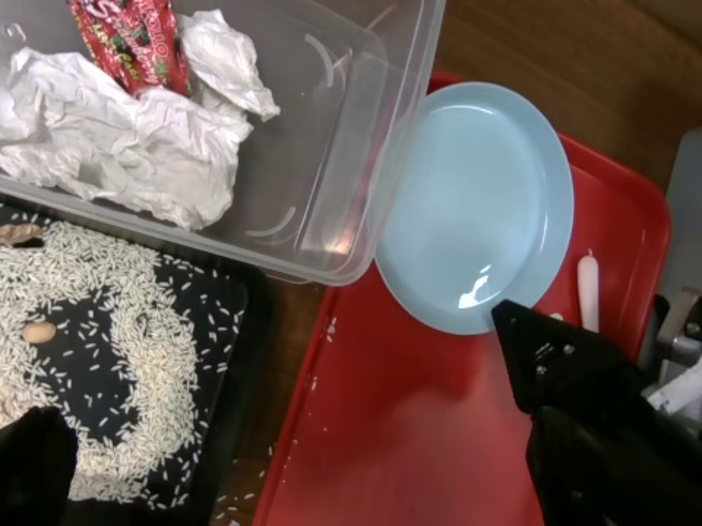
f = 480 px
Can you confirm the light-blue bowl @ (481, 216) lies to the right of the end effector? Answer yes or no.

Yes

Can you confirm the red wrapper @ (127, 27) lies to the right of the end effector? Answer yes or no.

No

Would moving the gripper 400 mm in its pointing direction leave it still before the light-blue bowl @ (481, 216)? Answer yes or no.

No

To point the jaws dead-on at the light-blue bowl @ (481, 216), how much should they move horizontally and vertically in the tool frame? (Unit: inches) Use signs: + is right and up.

(5.6, -2.4)

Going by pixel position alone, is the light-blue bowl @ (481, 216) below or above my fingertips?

Above

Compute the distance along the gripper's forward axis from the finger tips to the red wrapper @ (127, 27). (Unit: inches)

9.1

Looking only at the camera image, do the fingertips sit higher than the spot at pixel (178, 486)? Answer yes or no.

Yes

